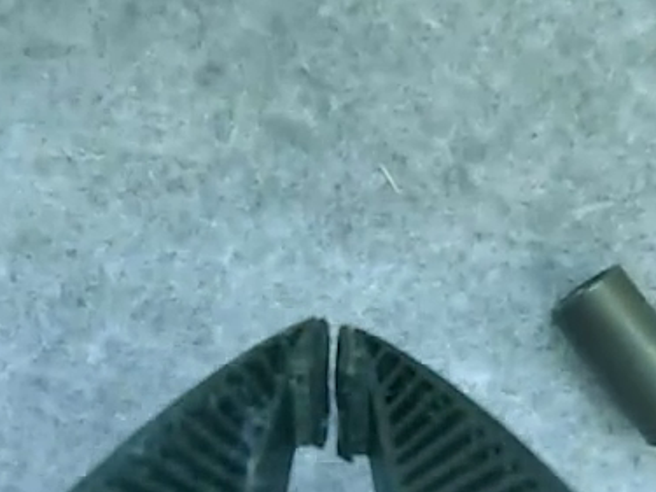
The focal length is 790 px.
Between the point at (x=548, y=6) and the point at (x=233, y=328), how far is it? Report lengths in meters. 0.104 meters
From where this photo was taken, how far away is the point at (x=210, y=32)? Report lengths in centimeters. 19.1 centimeters
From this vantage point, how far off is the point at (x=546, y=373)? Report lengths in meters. 0.173 meters
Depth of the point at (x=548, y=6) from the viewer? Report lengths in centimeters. 17.6 centimeters
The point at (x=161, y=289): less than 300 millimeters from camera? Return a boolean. true
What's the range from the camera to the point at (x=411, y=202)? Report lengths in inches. 7.1 inches
